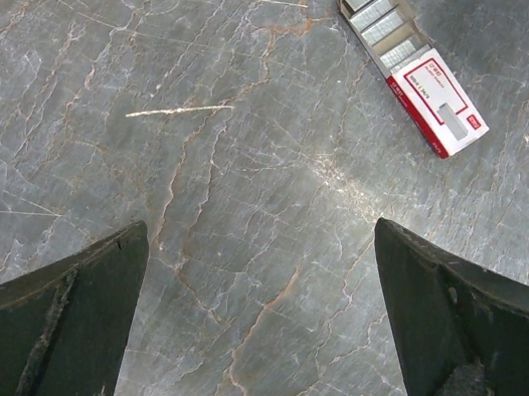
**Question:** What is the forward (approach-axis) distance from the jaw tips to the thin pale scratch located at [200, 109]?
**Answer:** 123 mm

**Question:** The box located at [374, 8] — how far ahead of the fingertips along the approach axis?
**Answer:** 191 mm

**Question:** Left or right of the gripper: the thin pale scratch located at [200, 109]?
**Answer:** left

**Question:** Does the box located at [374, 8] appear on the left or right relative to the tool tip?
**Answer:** right

